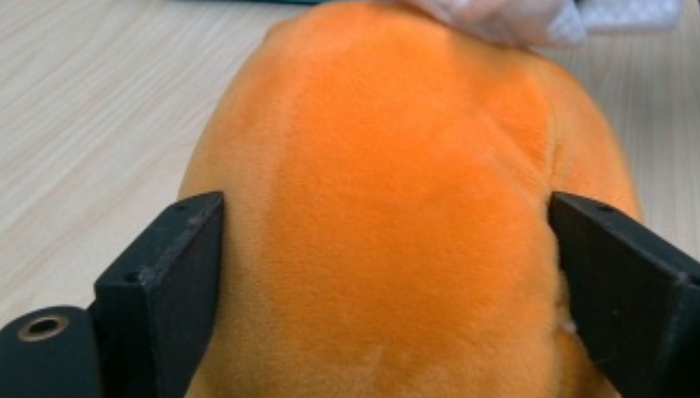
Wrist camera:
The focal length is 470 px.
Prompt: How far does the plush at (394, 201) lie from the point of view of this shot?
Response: Roughly 0.081 m from the viewpoint.

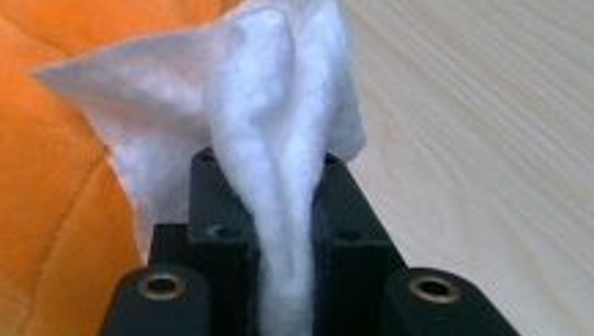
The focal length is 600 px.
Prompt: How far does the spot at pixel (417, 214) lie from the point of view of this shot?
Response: Roughly 0.234 m from the viewpoint.

